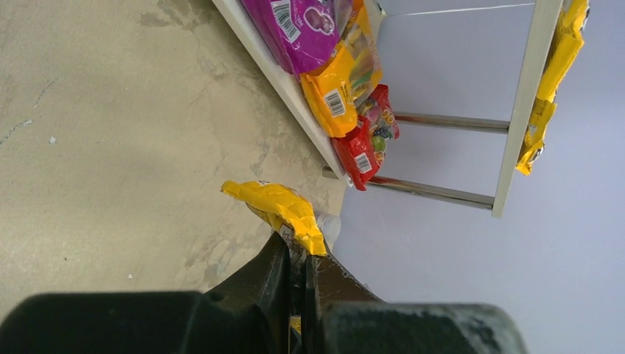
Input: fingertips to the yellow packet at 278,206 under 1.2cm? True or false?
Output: false
